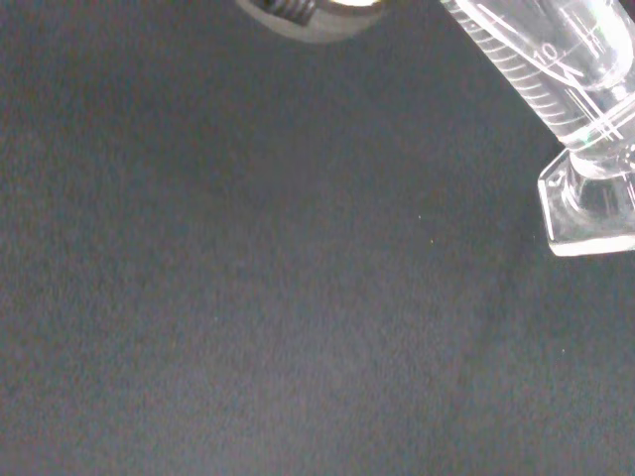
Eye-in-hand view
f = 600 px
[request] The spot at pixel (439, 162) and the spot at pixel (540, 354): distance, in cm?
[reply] The distance is about 10.6 cm.
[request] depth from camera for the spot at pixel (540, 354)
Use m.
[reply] Estimated at 0.292 m.
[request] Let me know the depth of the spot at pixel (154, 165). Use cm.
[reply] Roughly 26.8 cm.
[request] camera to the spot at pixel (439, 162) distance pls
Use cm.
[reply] 27.4 cm from the camera.
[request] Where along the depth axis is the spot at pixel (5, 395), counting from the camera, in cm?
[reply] It's about 28.2 cm away.
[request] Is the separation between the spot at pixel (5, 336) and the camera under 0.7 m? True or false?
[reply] true
